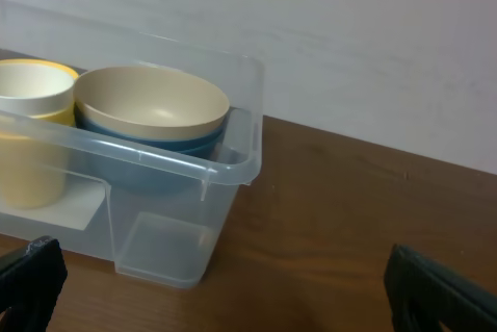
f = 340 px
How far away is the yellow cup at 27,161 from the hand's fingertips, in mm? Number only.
183
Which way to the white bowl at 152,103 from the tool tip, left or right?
left
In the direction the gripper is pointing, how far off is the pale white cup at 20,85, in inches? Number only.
8.0
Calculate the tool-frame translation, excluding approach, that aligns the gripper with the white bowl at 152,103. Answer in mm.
85 to the left, 55 down
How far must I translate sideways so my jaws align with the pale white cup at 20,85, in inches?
6.7 to the left
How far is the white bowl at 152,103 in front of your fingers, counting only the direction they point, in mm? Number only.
327
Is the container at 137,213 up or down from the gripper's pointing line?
down
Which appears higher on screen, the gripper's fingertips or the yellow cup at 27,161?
the yellow cup at 27,161
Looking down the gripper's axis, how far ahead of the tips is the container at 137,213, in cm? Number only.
12.1
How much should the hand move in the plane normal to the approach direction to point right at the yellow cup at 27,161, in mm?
129 to the left, 32 down
